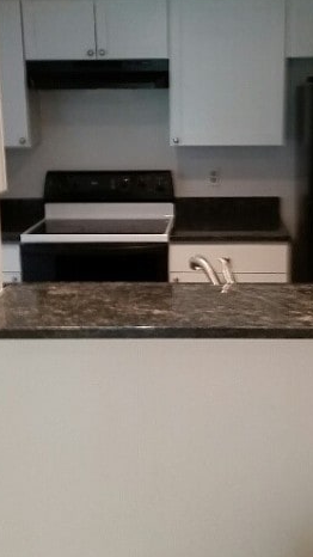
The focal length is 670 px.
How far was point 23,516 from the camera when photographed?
199cm

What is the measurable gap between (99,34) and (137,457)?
226 cm

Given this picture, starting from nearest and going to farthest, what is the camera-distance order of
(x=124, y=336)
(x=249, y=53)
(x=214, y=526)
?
1. (x=124, y=336)
2. (x=214, y=526)
3. (x=249, y=53)

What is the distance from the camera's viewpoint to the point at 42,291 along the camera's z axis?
6.52 feet

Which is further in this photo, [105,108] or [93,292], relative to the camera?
[105,108]

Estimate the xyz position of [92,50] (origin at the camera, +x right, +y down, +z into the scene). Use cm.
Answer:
(-33, -116, 337)

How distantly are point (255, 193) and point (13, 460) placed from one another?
233 centimetres

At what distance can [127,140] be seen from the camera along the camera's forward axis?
3833mm

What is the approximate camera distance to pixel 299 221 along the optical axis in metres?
3.39

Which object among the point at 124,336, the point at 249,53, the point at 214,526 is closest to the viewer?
the point at 124,336

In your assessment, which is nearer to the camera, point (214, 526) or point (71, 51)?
point (214, 526)

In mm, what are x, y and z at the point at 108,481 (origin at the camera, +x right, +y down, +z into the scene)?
(-135, 568, 1940)

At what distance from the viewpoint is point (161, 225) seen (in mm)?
3663

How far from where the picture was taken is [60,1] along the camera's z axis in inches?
131

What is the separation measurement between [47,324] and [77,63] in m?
2.09

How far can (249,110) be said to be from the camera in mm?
3398

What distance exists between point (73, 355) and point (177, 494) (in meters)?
0.49

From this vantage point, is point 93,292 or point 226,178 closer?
point 93,292

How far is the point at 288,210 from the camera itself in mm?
3826

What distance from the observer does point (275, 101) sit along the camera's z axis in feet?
11.0

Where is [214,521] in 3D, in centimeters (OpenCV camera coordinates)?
(17, 68, 194)

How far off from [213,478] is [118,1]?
2.42 meters

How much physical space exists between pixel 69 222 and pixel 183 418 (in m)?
2.12
